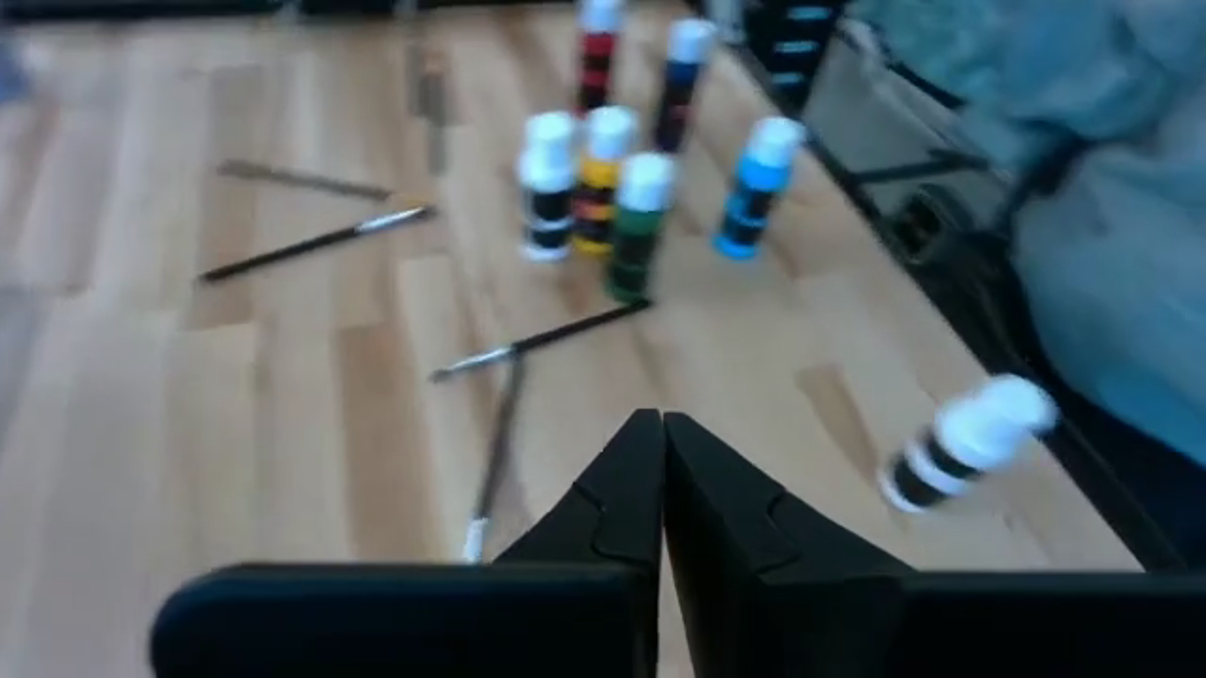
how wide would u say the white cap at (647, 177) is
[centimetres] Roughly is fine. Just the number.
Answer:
3
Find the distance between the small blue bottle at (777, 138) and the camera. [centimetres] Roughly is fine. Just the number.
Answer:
37
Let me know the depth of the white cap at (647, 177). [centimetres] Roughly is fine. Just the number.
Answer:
34
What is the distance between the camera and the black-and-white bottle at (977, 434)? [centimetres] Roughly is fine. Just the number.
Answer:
28
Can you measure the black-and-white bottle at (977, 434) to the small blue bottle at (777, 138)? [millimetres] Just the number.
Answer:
203
